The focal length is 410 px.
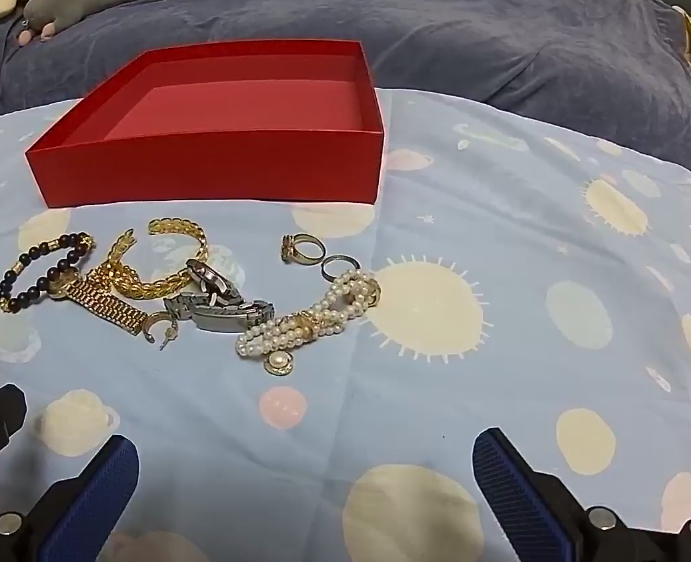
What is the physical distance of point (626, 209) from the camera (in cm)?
28.7

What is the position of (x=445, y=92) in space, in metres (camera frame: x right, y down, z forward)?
(0.214, -0.390, 0.773)

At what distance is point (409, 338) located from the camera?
18.7 centimetres

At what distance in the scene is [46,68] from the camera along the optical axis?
0.756m

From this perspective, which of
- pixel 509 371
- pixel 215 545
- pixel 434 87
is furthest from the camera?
pixel 434 87

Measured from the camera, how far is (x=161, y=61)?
385 mm

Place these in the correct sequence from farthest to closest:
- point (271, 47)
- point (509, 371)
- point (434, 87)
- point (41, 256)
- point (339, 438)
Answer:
point (434, 87)
point (271, 47)
point (41, 256)
point (509, 371)
point (339, 438)

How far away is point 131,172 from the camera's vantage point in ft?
0.765

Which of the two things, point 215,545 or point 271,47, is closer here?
point 215,545

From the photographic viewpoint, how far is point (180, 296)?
0.618ft

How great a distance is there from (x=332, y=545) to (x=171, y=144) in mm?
226

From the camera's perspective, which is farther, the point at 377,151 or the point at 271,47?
the point at 271,47

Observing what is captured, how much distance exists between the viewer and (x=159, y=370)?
0.165m

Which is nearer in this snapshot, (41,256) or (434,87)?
(41,256)

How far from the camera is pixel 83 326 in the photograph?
0.580ft

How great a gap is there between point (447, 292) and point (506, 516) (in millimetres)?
133

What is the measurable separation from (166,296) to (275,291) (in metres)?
0.056

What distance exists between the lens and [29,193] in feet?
0.844

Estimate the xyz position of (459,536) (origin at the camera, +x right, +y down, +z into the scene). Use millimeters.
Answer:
(44, 91, 125)

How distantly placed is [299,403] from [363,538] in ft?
0.199

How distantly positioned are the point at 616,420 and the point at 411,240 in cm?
15.0

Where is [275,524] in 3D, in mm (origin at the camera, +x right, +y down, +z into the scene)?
(-23, 85, 125)
